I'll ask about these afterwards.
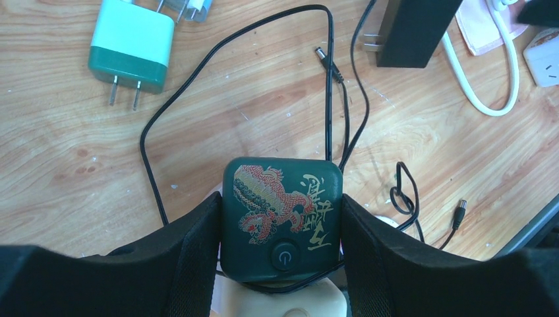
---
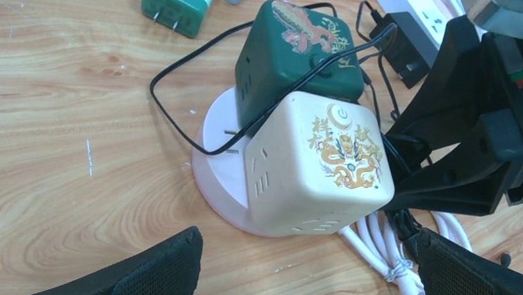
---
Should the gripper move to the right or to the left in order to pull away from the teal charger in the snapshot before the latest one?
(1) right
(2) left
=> 1
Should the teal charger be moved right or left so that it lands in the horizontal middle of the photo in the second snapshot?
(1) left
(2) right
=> 2
